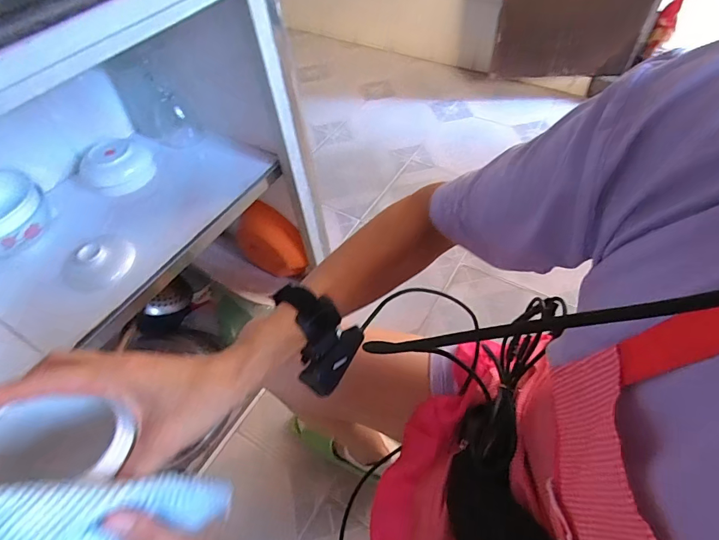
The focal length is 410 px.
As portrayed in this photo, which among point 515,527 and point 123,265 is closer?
point 515,527

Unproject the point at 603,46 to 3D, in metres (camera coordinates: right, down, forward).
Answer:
(0.912, -0.838, 1.500)

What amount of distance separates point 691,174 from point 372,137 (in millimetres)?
1309

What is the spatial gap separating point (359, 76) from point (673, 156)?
1.828 meters

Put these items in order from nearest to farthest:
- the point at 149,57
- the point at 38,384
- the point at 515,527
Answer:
the point at 38,384 → the point at 515,527 → the point at 149,57

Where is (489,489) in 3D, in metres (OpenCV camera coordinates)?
(0.135, 0.228, 0.427)

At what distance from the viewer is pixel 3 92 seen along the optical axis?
32.6cm

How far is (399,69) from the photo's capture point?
1767 mm

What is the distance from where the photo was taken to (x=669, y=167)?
0.195m

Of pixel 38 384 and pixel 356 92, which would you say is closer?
pixel 38 384

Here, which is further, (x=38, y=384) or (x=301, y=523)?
(x=301, y=523)

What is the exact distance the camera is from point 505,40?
1.412 meters

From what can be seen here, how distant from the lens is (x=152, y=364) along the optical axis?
301 mm

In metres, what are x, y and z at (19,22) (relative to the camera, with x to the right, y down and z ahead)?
(-0.249, -0.182, 0.304)

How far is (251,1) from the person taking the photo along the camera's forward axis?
0.491m

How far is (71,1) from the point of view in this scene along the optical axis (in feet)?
1.085

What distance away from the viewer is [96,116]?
29.72 inches

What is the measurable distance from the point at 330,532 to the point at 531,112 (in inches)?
57.54

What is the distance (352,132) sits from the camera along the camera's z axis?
4.943 ft

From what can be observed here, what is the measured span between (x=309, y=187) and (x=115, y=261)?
314mm

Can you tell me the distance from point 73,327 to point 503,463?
538 mm

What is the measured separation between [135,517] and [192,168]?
60.4 cm

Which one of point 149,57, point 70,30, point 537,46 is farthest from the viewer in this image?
point 537,46
